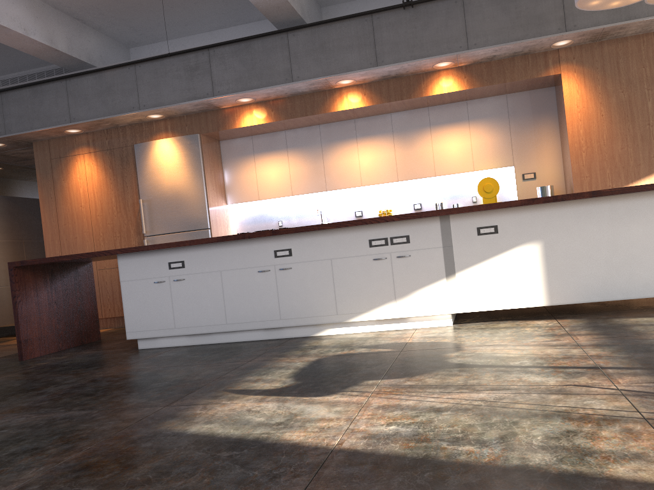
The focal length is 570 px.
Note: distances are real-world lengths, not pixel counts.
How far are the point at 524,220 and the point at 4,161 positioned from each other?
327 inches

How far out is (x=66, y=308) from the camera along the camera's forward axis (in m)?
6.08

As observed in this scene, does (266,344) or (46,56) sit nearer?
(266,344)

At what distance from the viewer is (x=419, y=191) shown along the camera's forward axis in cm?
754

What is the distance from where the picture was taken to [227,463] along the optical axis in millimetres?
2027

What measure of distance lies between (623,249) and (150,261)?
405 centimetres

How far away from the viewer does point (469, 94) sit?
22.5ft

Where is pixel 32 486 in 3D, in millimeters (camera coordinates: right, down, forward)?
(-1131, 816, 2011)

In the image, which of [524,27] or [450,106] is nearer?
[524,27]

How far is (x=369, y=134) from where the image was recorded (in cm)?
743

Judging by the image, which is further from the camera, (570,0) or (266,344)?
(570,0)

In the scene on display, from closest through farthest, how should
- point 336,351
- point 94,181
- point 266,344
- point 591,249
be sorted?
point 336,351 → point 591,249 → point 266,344 → point 94,181

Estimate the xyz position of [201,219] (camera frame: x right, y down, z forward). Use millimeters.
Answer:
(-1947, -498, 7360)

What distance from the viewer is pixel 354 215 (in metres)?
7.75

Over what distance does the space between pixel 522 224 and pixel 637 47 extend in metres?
3.17

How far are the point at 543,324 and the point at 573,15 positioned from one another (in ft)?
11.5

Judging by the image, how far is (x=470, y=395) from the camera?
255 centimetres

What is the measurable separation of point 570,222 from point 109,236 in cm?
601

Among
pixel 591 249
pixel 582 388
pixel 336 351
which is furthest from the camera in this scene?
pixel 591 249

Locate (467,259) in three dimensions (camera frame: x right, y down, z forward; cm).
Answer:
(95, 2, 459)

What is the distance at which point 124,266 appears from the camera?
17.4ft

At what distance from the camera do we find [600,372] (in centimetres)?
271

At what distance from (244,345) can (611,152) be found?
4.48 m
